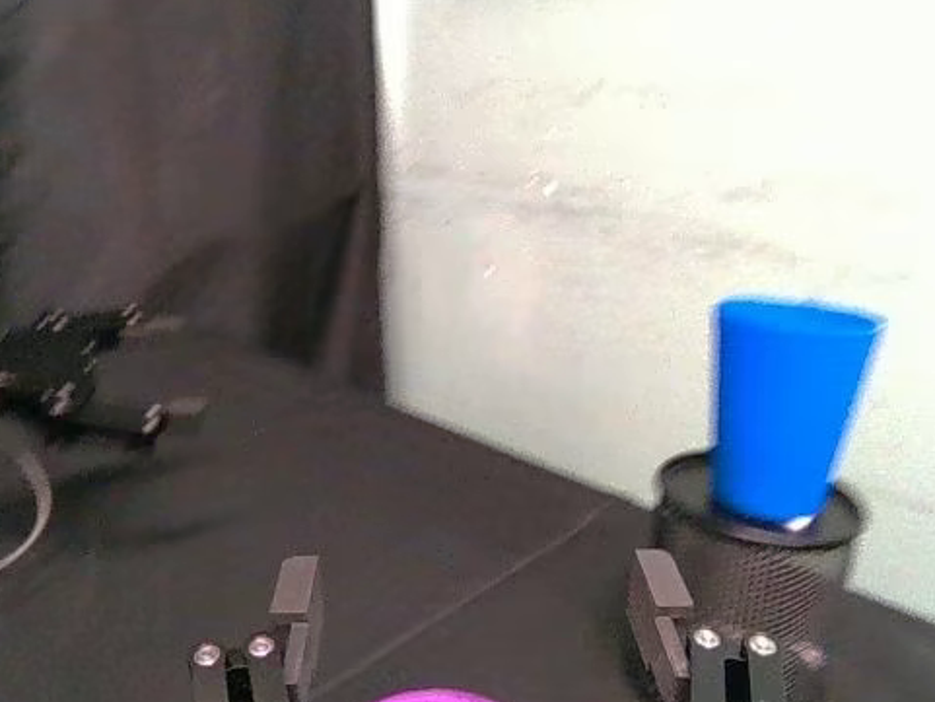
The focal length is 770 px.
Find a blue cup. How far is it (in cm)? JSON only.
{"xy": [792, 356], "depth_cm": 28.6}
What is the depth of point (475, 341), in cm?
99.1
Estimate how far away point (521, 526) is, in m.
0.487
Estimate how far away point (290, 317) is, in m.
0.998
